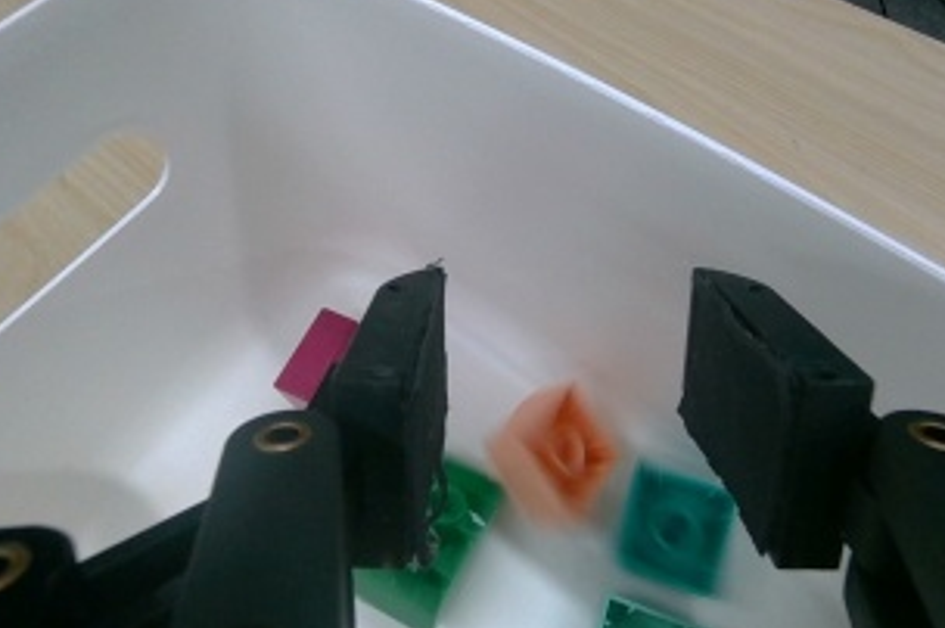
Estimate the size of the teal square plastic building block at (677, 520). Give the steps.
Real size ≈ 3.2 cm
Edges: (662, 581), (689, 476)
Size in the image = sqrt((689 - 662)^2 + (581 - 476)^2) = 108 px
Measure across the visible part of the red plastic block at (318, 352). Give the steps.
Real size ≈ 3.1 cm
Edges: (290, 395), (344, 315)
Size in the image = sqrt((344 - 290)^2 + (395 - 315)^2) = 97 px
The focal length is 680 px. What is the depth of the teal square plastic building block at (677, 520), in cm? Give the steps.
Depth = focal length * real size / size in the image = 680 * 3.2 / 108 = 20.1 cm
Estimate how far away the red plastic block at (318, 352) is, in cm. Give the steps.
Depth = focal length * real size / size in the image = 680 * 3.1 / 97 = 21.7 cm
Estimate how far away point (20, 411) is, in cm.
19.6
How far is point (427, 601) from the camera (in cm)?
19.8
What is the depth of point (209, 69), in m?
0.185
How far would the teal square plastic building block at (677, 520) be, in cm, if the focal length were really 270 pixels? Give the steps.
Depth = focal length * real size / size in the image = 270 * 3.2 / 108 = 8.0 cm
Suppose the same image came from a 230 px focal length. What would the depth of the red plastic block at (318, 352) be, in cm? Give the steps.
Depth = focal length * real size / size in the image = 230 * 3.1 / 97 = 7.4 cm
